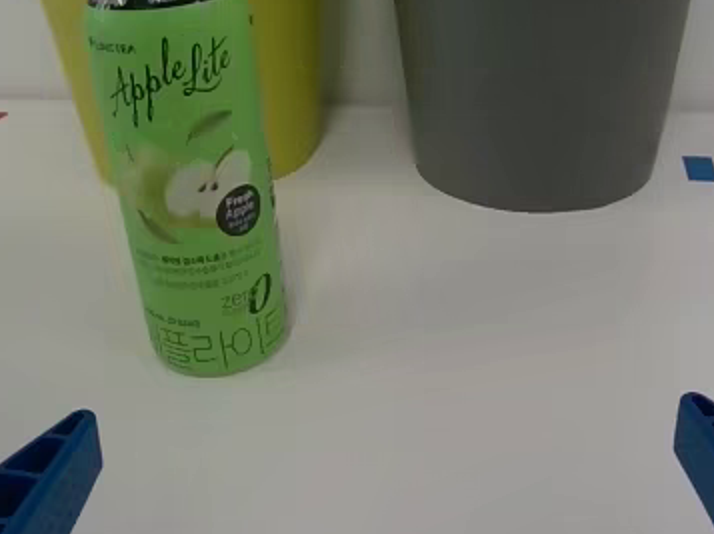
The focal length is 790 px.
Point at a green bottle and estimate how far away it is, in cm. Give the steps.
Location: (171, 51)
Edges: (104, 127), (258, 107)
Size in the image = √((258 - 104)² + (127 - 107)²) = 155 px
Actual size ≈ 5.8 cm
Depth = focal length × actual size / size in the image = 790 × 5.8 / 155 = 29.6 cm
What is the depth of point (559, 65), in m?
0.41
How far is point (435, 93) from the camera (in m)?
0.46
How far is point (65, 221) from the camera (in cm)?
47.7
